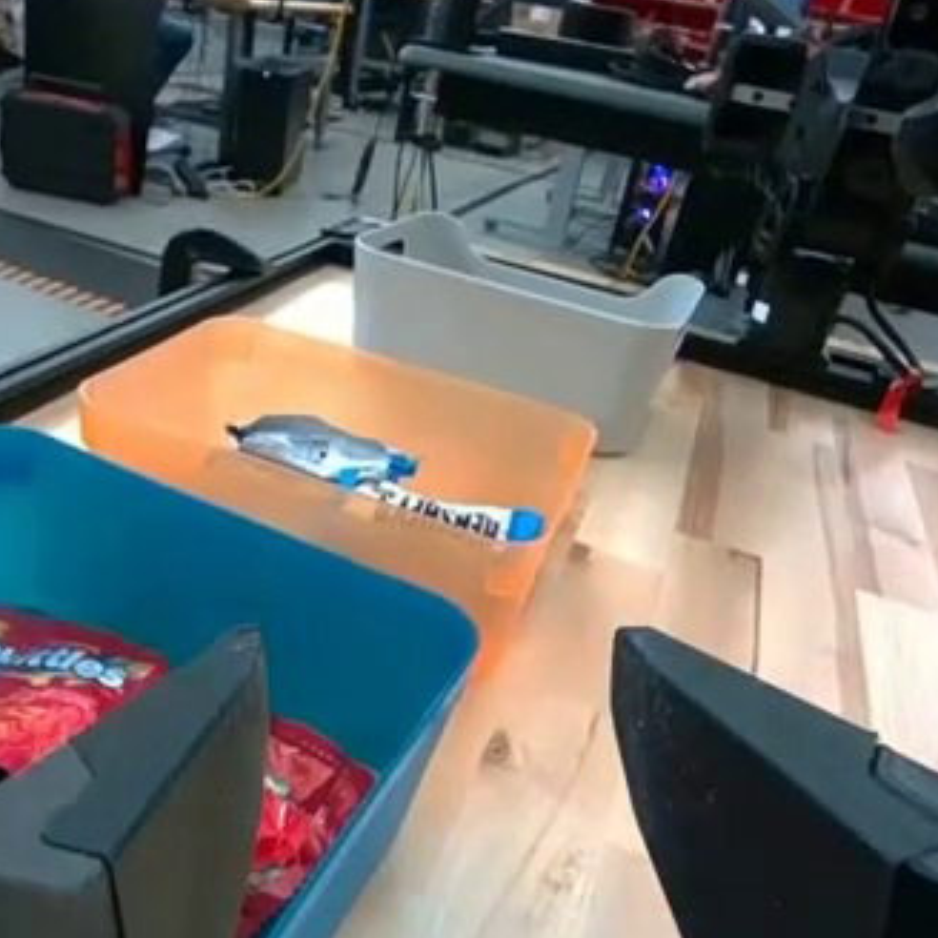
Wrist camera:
From the hand camera, give the red candy packet located at [24, 676]'s vertical offset from the gripper centerline. Measure in millimeters.
Answer:
down by 91 millimeters
Do we move right or left to line up with the red candy packet located at [24, 676]?
Answer:
left
What's the approach-axis offset to the red candy packet located at [24, 676] from the fingertips? Measure in millimeters.
Answer:
151 millimeters
